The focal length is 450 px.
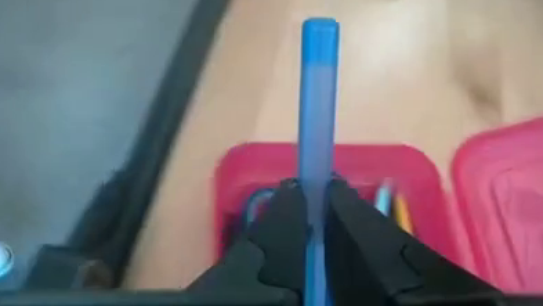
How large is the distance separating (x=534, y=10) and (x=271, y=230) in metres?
0.42

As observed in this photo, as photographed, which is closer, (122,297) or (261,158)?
(122,297)

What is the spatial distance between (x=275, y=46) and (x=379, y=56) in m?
0.08

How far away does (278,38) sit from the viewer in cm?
35.0

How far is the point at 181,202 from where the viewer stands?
0.28 m

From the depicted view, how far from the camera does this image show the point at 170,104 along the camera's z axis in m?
0.31

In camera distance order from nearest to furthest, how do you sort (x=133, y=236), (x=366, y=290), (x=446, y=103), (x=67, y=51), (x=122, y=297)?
(x=122, y=297) → (x=366, y=290) → (x=133, y=236) → (x=446, y=103) → (x=67, y=51)

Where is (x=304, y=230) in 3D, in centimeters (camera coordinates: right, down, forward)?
(0.6, 1.4, 8.3)

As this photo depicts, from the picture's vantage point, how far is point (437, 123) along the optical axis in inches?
12.99

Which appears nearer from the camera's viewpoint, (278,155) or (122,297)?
(122,297)

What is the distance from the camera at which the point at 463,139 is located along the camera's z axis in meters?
0.33

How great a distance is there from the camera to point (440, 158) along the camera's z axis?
0.32 metres

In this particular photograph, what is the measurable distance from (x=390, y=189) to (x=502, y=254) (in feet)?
0.26

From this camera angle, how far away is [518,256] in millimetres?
288

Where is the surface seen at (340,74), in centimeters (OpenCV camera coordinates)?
(5.2, -6.0, 34.1)

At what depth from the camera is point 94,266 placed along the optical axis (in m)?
0.21

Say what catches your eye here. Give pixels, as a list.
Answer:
- blue pen (319,97)

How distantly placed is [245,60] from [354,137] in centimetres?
9.9
